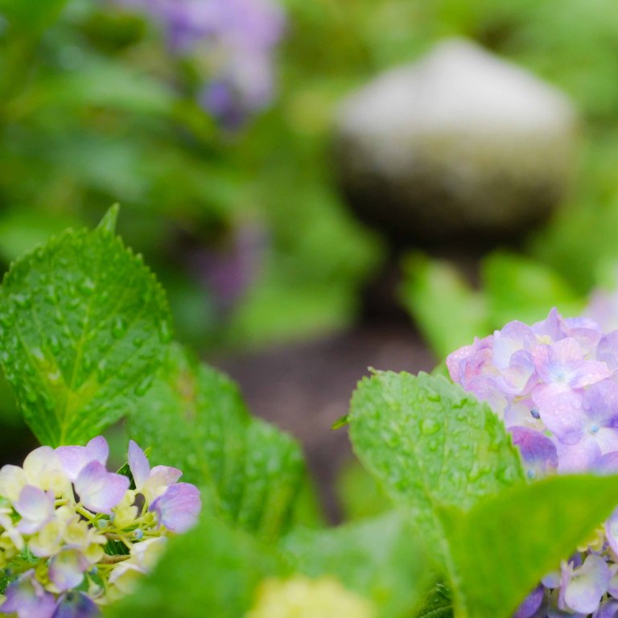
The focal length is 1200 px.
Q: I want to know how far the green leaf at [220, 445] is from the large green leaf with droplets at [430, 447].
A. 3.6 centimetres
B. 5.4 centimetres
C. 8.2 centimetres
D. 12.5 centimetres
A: D. 12.5 centimetres
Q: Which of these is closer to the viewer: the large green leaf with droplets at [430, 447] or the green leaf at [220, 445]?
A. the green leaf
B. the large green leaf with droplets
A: B. the large green leaf with droplets
